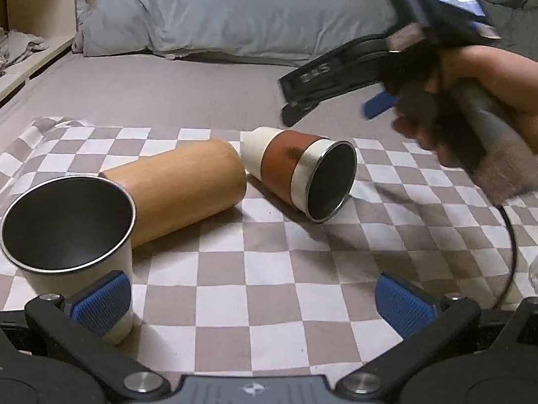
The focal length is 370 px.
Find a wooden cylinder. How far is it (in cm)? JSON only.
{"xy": [180, 186], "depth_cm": 29.6}
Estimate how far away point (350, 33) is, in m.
0.96
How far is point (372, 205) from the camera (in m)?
0.39
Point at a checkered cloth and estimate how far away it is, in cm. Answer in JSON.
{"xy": [252, 290], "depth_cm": 28.4}
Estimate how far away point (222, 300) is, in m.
0.27
